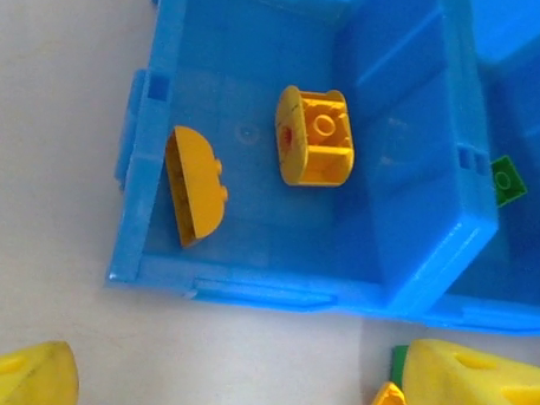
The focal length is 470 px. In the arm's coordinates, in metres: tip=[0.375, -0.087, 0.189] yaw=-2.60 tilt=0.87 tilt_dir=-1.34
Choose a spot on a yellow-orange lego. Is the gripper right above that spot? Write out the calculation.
Yellow-orange lego: pixel (314, 134)
Spot straight below the gripper: (129, 369)
Offset right in the image ≈ 0.093 m
Offset up in the image ≈ 0.129 m
Image right, in the arm's axes = (cos(yaw), sin(yaw)) = (cos(-2.60), sin(-2.60)) = (-0.857, -0.516)
Image up, in the arm's axes = (-sin(yaw), cos(yaw)) = (0.516, -0.857)
Move = offset right · image right + offset up · image up = 0.093 · (-0.857, -0.516) + 0.129 · (0.516, -0.857) = (-0.013, -0.159) m
Target = tip + move = (0.375, -0.087) + (-0.013, -0.159) = (0.362, -0.246) m
Distance to move = √((-0.013)² + (-0.159)²) = 0.160 m
Lined up (within 0.02 m)? 0.160 ≥ 0.02, so no
